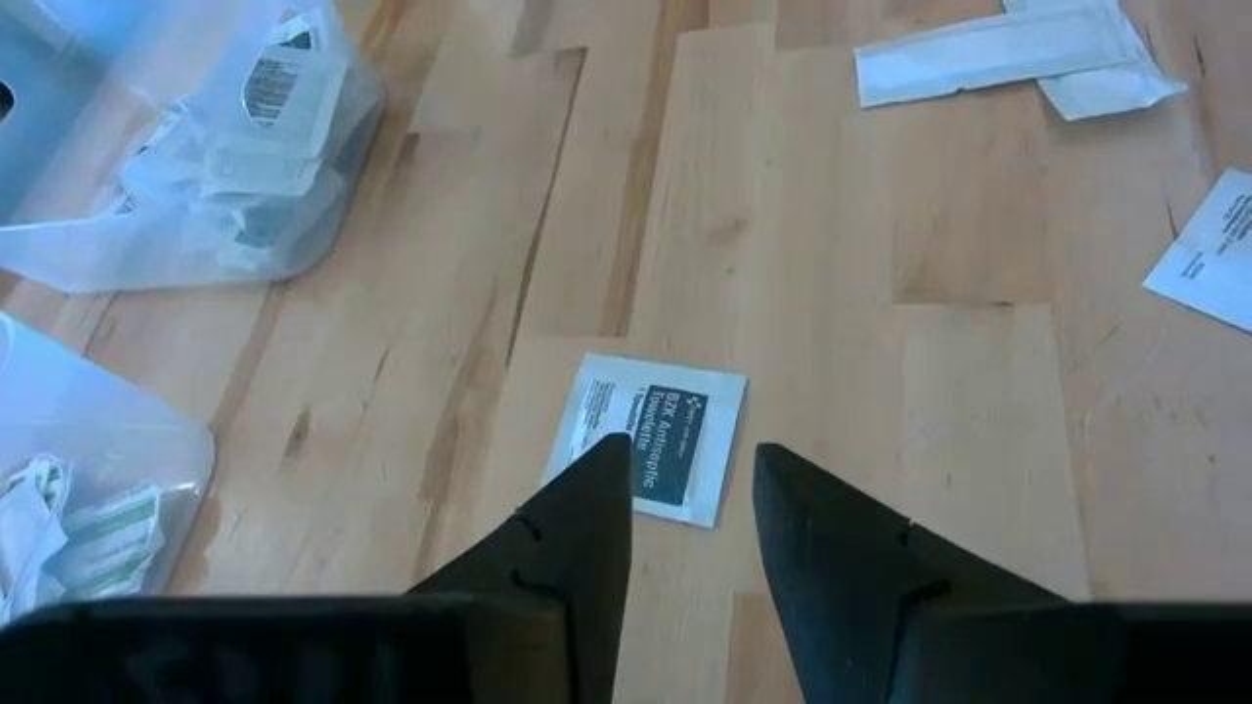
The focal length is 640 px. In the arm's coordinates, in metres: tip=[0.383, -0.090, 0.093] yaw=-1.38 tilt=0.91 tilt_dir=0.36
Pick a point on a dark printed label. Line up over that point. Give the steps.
Dark printed label: pixel (671, 409)
Where the gripper would land: (731, 574)
Offset right in the image ≈ -0.014 m
Offset up in the image ≈ 0.053 m
Image right, in the arm's axes = (cos(yaw), sin(yaw)) = (cos(-1.38), sin(-1.38)) = (0.190, -0.982)
Image up, in the arm's axes = (-sin(yaw), cos(yaw)) = (0.982, 0.190)
Move = offset right × image right + offset up × image up = -0.014 × (0.190, -0.982) + 0.053 × (0.982, 0.190) = (0.049, 0.024) m
Target = tip + move = (0.383, -0.090) + (0.049, 0.024) = (0.432, -0.066) m
Length of the move = √(0.049² + 0.024²) = 0.055 m
Already lined up (within 0.02 m)? 0.055 ≥ 0.02, so no
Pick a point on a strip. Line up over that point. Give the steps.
Strip: pixel (1028, 45)
Where the gripper would land: (731, 574)
Offset right in the image ≈ 0.124 m
Offset up in the image ≈ 0.175 m
Image right, in the arm's axes = (cos(yaw), sin(yaw)) = (cos(-1.38), sin(-1.38)) = (0.190, -0.982)
Image up, in the arm's axes = (-sin(yaw), cos(yaw)) = (0.982, 0.190)
Move = offset right × image right + offset up × image up = 0.124 × (0.190, -0.982) + 0.175 × (0.982, 0.190) = (0.195, -0.089) m
Target = tip + move = (0.383, -0.090) + (0.195, -0.089) = (0.578, -0.179) m
Length of the move = √(0.195² + (-0.089)²) = 0.214 m
Already lined up (within 0.02 m)? 0.214 ≥ 0.02, so no
